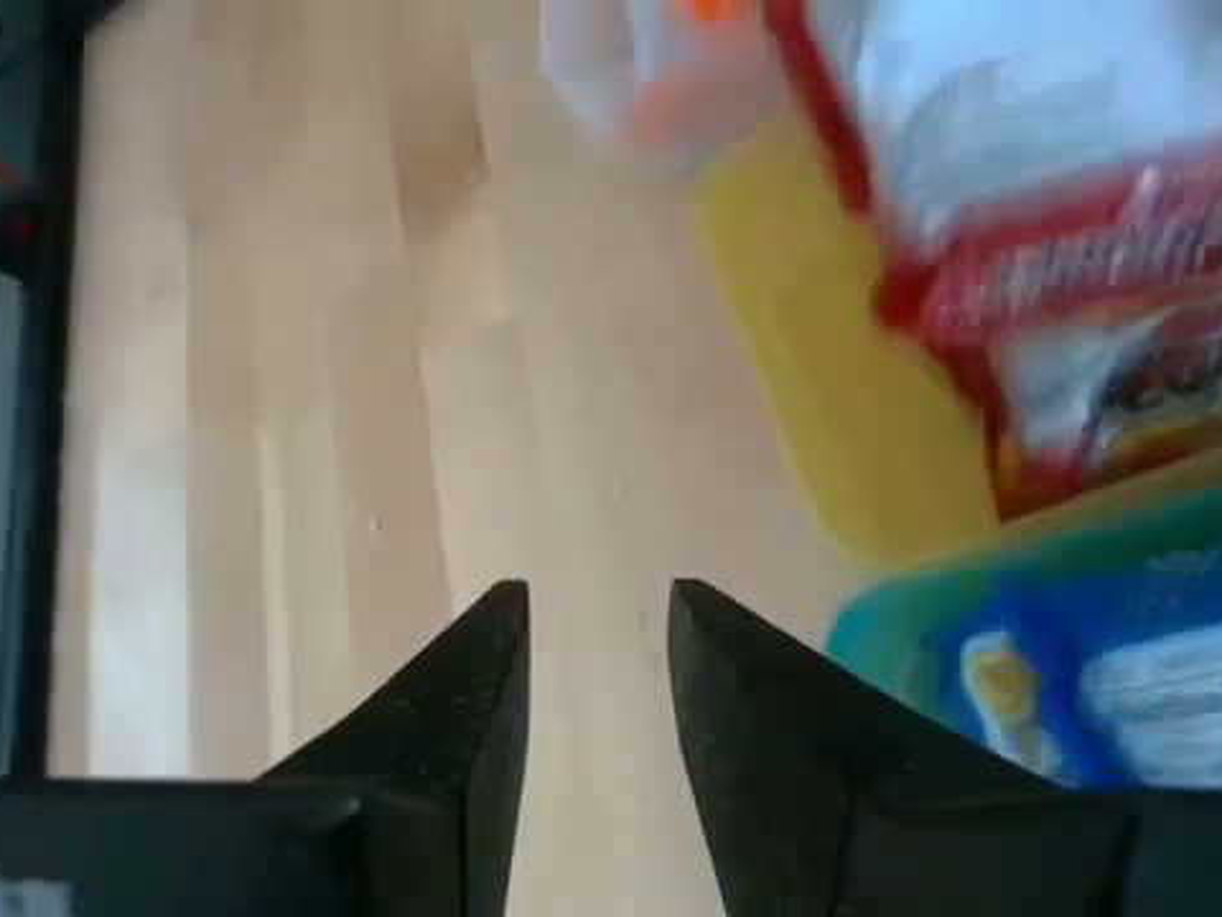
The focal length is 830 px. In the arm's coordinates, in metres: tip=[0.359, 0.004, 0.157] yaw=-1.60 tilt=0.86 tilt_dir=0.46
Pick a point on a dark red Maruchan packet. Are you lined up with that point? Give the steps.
Dark red Maruchan packet: pixel (1136, 390)
Where the gripper would land if lowered straight down: (824, 714)
Offset right in the picture ~ 0.082 m
Offset up in the picture ~ 0.052 m
Picture right, in the arm's axes = (cos(yaw), sin(yaw)) = (cos(-1.60), sin(-1.60)) = (-0.029, -1.000)
Picture up, in the arm's axes = (-sin(yaw), cos(yaw)) = (1.000, -0.029)
Move = offset right * picture right + offset up * picture up = 0.082 * (-0.029, -1.000) + 0.052 * (1.000, -0.029) = (0.050, -0.084) m
New position = tip + move = (0.359, 0.004) + (0.050, -0.084) = (0.409, -0.080) m
Distance to move = sqrt(0.050**2 + (-0.084)**2) = 0.098 m
Lined up (within 0.02 m)? 0.098 >= 0.02, so no
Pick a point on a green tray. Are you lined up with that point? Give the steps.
Green tray: pixel (887, 622)
Where the gripper would land if lowered straight down: (824, 714)
Offset right in the picture ~ 0.027 m
Offset up in the picture ~ 0.014 m
Picture right, in the arm's axes = (cos(yaw), sin(yaw)) = (cos(-1.60), sin(-1.60)) = (-0.029, -1.000)
Picture up, in the arm's axes = (-sin(yaw), cos(yaw)) = (1.000, -0.029)
Move = offset right * picture right + offset up * picture up = 0.027 * (-0.029, -1.000) + 0.014 * (1.000, -0.029) = (0.013, -0.027) m
New position = tip + move = (0.359, 0.004) + (0.013, -0.027) = (0.372, -0.023) m
Distance to move = sqrt(0.013**2 + (-0.027)**2) = 0.030 m
Lined up (within 0.02 m)? 0.030 >= 0.02, so no
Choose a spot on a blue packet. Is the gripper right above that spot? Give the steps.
Blue packet: pixel (1169, 648)
Where the gripper would land if lowered straight down: (824, 714)
Offset right in the picture ~ 0.076 m
Offset up in the picture ~ 0.003 m
Picture right, in the arm's axes = (cos(yaw), sin(yaw)) = (cos(-1.60), sin(-1.60)) = (-0.029, -1.000)
Picture up, in the arm's axes = (-sin(yaw), cos(yaw)) = (1.000, -0.029)
Move = offset right * picture right + offset up * picture up = 0.076 * (-0.029, -1.000) + 0.003 * (1.000, -0.029) = (0.001, -0.076) m
New position = tip + move = (0.359, 0.004) + (0.001, -0.076) = (0.360, -0.072) m
Distance to move = sqrt(0.001**2 + (-0.076)**2) = 0.076 m
Lined up (within 0.02 m)? 0.076 >= 0.02, so no
